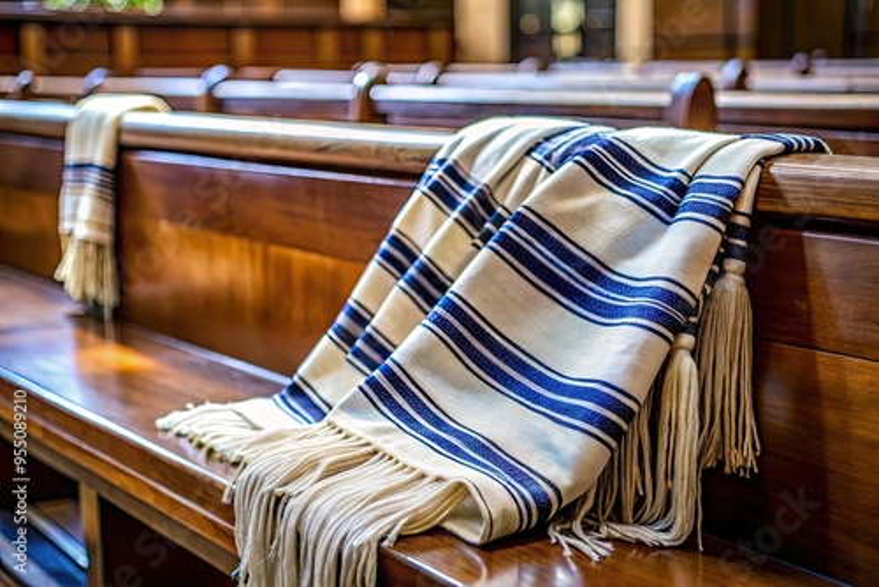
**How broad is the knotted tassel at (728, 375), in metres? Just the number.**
0.051

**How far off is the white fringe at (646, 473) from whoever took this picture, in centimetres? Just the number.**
191.3

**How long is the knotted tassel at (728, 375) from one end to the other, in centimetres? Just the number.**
22.0

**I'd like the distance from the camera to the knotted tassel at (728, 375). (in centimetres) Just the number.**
190.1

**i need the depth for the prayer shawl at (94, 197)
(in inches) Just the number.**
115.2

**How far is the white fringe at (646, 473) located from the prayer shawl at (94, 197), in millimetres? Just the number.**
1312

